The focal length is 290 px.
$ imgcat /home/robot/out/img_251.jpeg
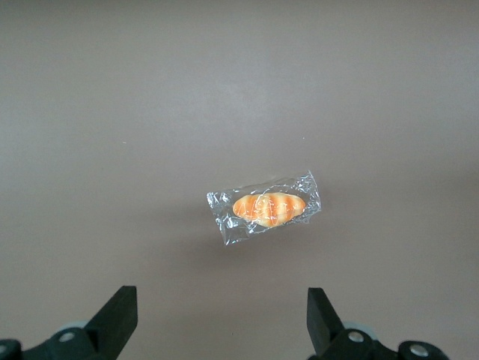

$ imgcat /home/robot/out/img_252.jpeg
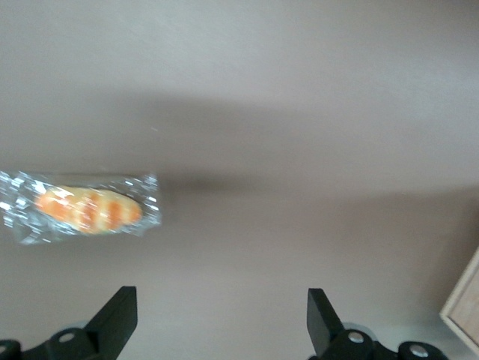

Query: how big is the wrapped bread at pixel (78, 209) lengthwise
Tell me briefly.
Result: Around 14.2 cm, longest side.
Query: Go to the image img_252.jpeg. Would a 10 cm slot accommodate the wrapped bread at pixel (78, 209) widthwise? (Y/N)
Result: Y.
